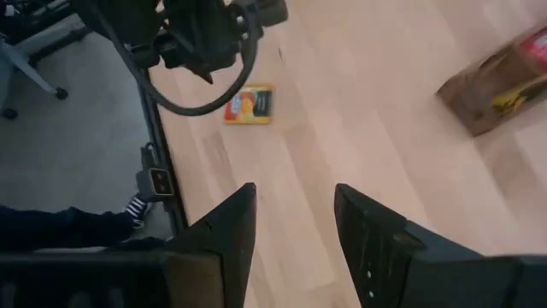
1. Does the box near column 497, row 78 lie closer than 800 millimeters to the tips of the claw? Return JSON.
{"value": true}
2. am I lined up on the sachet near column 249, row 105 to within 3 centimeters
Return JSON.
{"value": false}
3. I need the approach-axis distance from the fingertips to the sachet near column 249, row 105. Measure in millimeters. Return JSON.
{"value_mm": 348}
